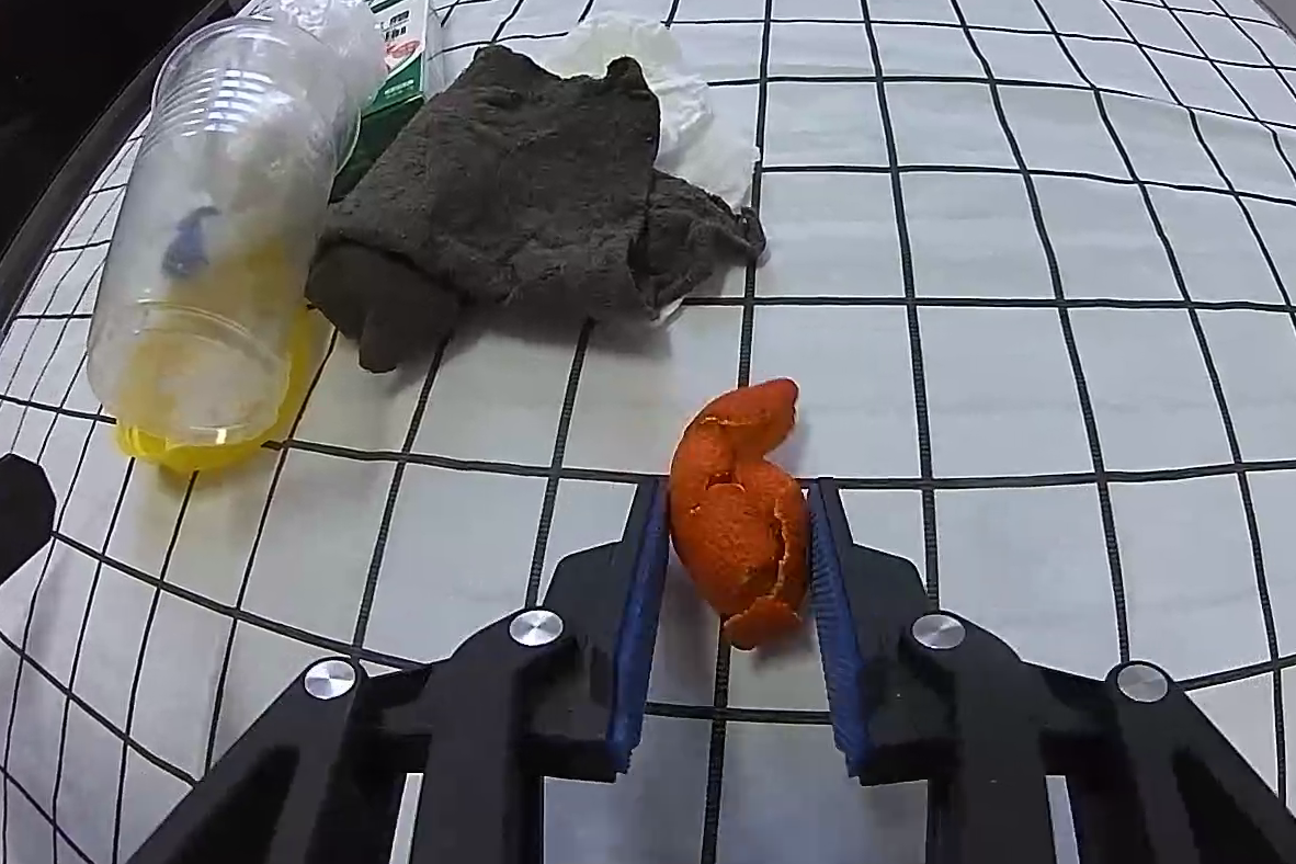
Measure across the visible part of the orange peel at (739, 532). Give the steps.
Actual size ≈ 4.7 cm
Edge pixels: (727, 392), (750, 649)
Size in the image = √((750 - 727)² + (649 - 392)²) = 258 px
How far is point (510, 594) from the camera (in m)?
0.124
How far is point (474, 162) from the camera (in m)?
0.161
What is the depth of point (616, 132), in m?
0.173
